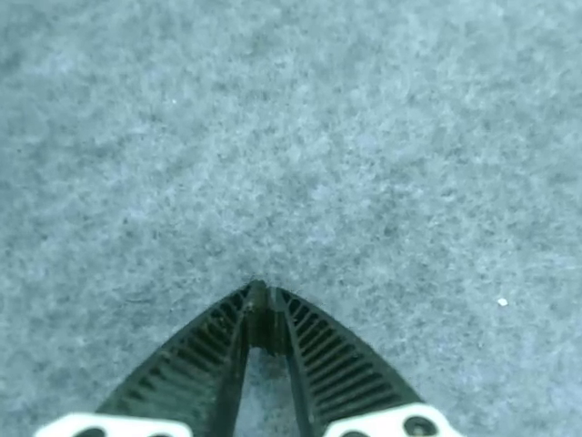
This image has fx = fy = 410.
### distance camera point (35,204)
About 127 millimetres

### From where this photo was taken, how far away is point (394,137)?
About 121 millimetres

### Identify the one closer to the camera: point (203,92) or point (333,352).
Point (333,352)

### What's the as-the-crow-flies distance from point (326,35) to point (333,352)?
About 94 millimetres

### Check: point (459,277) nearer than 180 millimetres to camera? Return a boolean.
True

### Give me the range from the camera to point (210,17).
About 131 millimetres

